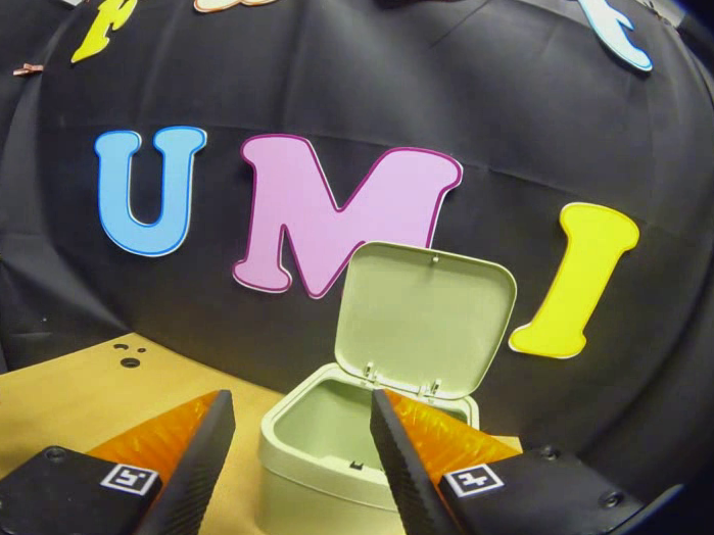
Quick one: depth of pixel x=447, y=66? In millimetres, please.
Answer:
It's about 393 mm away.
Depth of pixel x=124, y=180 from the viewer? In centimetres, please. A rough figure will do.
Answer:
Roughly 53 cm from the viewpoint.
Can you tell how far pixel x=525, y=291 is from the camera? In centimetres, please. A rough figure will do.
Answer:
Looks like 47 cm.
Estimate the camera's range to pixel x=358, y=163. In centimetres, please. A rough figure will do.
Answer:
46 cm, roughly.
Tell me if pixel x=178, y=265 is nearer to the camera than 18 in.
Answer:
No.
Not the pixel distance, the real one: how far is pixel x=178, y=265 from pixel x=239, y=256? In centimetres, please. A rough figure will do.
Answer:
16 cm or so.
